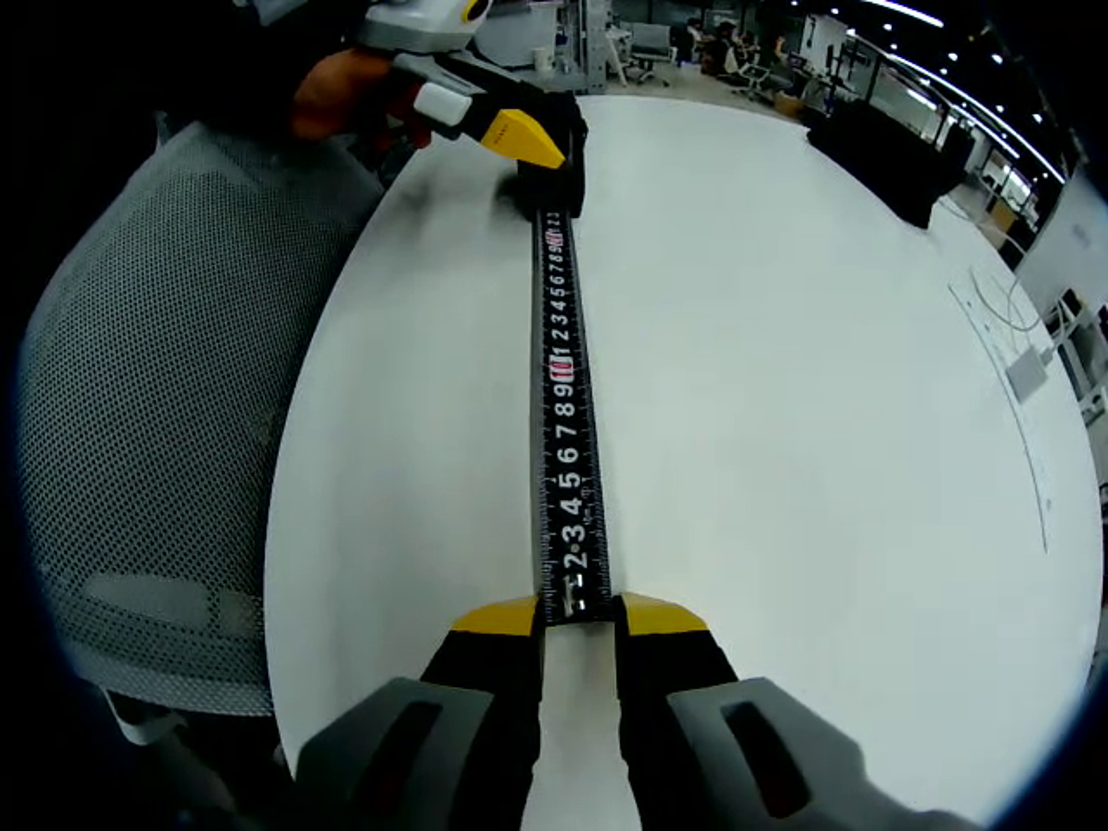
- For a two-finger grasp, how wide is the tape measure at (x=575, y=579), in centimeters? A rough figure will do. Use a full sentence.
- The physical width of the tape measure at (x=575, y=579) comes out to 2 cm.
